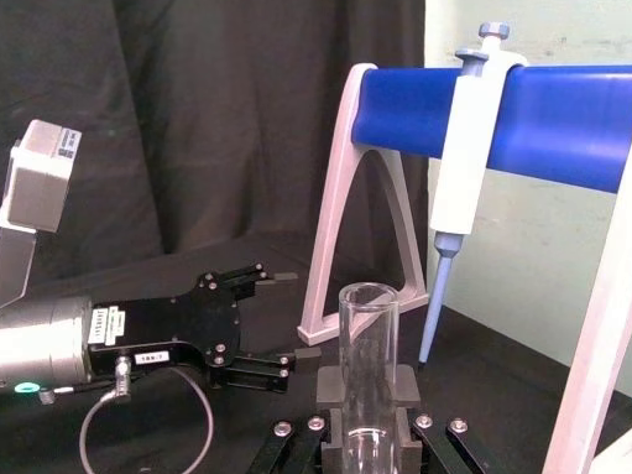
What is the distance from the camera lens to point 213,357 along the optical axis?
0.318m

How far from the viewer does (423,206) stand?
3.028 ft

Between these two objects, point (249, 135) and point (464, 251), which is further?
point (464, 251)

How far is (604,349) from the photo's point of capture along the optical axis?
0.255 m

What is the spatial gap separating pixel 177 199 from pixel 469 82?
54.5cm

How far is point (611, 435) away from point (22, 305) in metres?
0.441

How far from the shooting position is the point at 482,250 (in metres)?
0.864

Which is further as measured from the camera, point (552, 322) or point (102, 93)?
point (552, 322)

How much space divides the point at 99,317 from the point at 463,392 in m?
0.311

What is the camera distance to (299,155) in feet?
2.693

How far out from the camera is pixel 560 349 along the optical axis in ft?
2.587

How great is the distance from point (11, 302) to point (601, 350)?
327 mm

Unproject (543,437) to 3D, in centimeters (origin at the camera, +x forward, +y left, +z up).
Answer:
(38.3, -18.1, -16.0)

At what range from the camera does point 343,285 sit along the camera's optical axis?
645mm

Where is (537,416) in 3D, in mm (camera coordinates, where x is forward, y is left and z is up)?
(404, -186, -151)

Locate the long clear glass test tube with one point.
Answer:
(366, 365)

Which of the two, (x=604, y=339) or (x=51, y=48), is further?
(x=51, y=48)

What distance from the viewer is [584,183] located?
274 mm
